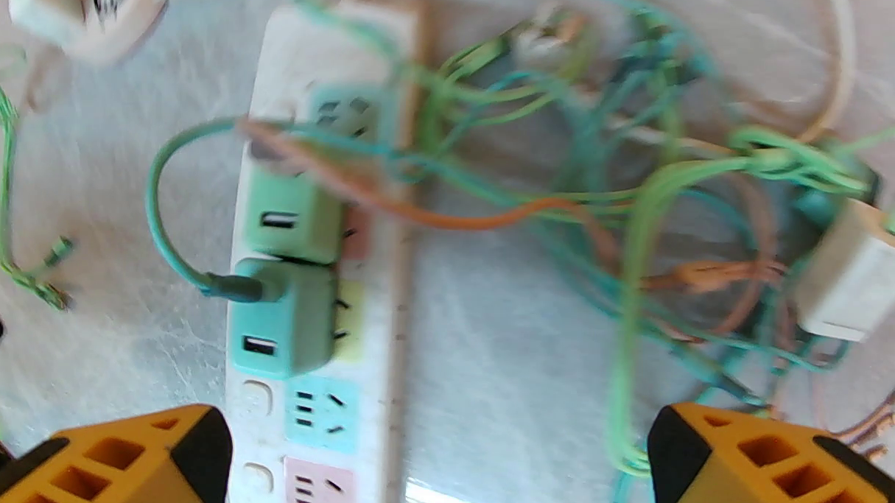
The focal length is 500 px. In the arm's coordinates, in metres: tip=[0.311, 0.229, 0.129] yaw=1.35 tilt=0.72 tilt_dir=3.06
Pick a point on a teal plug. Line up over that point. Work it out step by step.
Teal plug: at (284, 319)
Where the gripper would land: (465, 353)
Error right in the image ≈ -0.057 m
Error up in the image ≈ 0.017 m
Image right, in the arm's axes = (cos(yaw), sin(yaw)) = (cos(1.35), sin(1.35)) = (0.219, 0.976)
Image up, in the arm's axes = (-sin(yaw), cos(yaw)) = (-0.976, 0.219)
Move = error right * image right + error up * image up = -0.057 * (0.219, 0.976) + 0.017 * (-0.976, 0.219) = (-0.029, -0.052) m
Goal = tip + move = (0.311, 0.229) + (-0.029, -0.052) = (0.282, 0.177) m
Distance to move = sqrt((-0.029)^2 + (-0.052)^2) = 0.060 m
Lined up already (within 0.02 m)? 0.060 >= 0.02, so no
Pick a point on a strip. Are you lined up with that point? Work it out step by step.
Strip: at (394, 306)
Where the gripper would land: (465, 353)
Error right in the image ≈ -0.028 m
Error up in the image ≈ 0.023 m
Image right, in the arm's axes = (cos(yaw), sin(yaw)) = (cos(1.35), sin(1.35)) = (0.219, 0.976)
Image up, in the arm's axes = (-sin(yaw), cos(yaw)) = (-0.976, 0.219)
Move = error right * image right + error up * image up = -0.028 * (0.219, 0.976) + 0.023 * (-0.976, 0.219) = (-0.029, -0.022) m
Goal = tip + move = (0.311, 0.229) + (-0.029, -0.022) = (0.282, 0.207) m
Distance to move = sqrt((-0.029)^2 + (-0.022)^2) = 0.036 m
Lined up (within 0.02 m)? 0.036 >= 0.02, so no
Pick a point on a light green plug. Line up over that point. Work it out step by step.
Light green plug: at (289, 216)
Where the gripper would land: (465, 353)
Error right in the image ≈ -0.059 m
Error up in the image ≈ 0.053 m
Image right, in the arm's axes = (cos(yaw), sin(yaw)) = (cos(1.35), sin(1.35)) = (0.219, 0.976)
Image up, in the arm's axes = (-sin(yaw), cos(yaw)) = (-0.976, 0.219)
Move = error right * image right + error up * image up = -0.059 * (0.219, 0.976) + 0.053 * (-0.976, 0.219) = (-0.065, -0.046) m
Goal = tip + move = (0.311, 0.229) + (-0.065, -0.046) = (0.246, 0.183) m
Distance to move = sqrt((-0.065)^2 + (-0.046)^2) = 0.080 m
Lined up already (within 0.02 m)? 0.080 >= 0.02, so no
